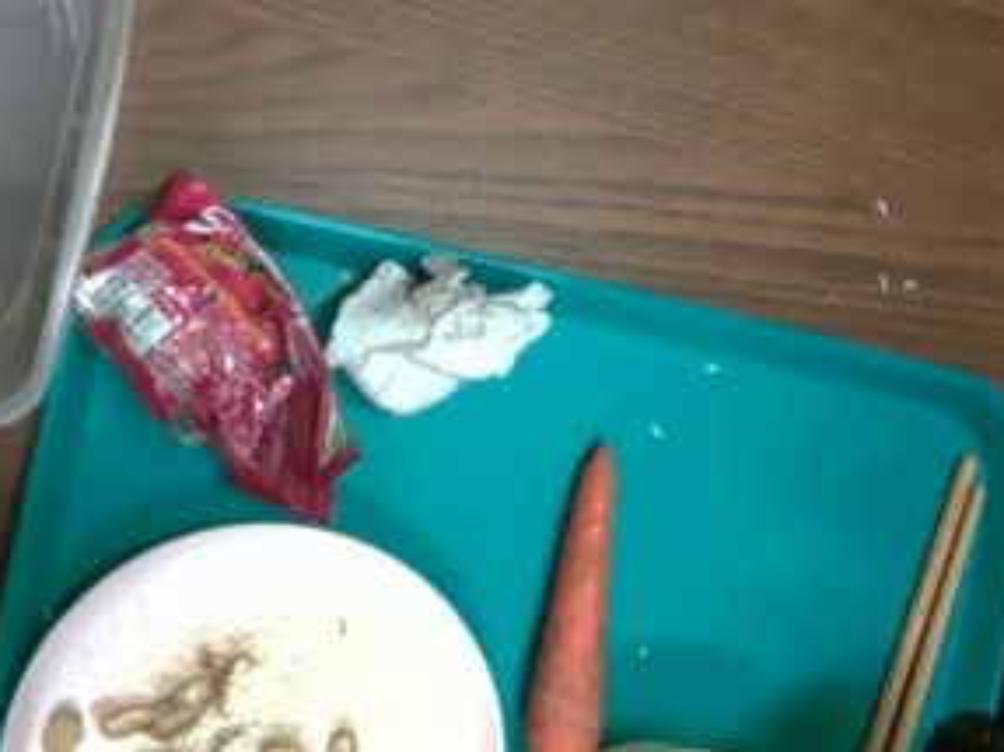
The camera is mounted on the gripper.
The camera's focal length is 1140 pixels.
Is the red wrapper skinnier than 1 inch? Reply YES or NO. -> NO
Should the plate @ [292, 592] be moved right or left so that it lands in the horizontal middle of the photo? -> right
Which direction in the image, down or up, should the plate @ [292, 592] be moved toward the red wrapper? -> up
